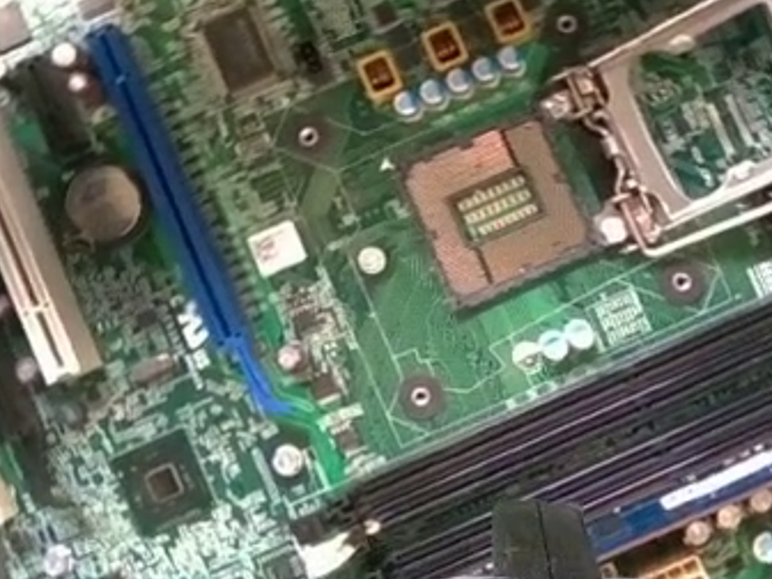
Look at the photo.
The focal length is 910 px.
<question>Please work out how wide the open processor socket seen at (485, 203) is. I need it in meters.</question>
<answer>0.039 m.</answer>
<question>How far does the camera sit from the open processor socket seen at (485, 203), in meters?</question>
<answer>0.241 m.</answer>
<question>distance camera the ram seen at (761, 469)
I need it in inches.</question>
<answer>8.2 in.</answer>
